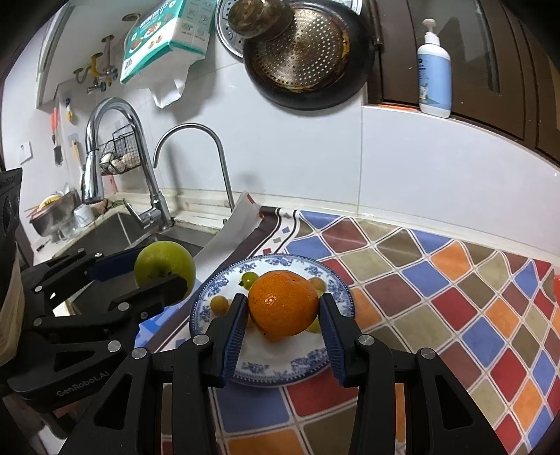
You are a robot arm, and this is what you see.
[INFO] pixel (398, 274)–pixel (338, 292) distance (meters): 0.116
[INFO] pixel (338, 292) depth estimate (meters): 0.286
[INFO] depth at pixel (246, 345) (meters): 0.236
[INFO] true distance pixel (406, 137) to pixel (335, 398) (meters): 0.380
[INFO] lens-to-pixel (406, 137) distance (meters): 0.282
[INFO] deeper object, pixel (111, 337) vs pixel (335, 398): pixel (335, 398)
[INFO] pixel (162, 285) range from camera (meters): 0.118
[INFO] pixel (162, 285) ↔ pixel (246, 345) distance (meters): 0.157
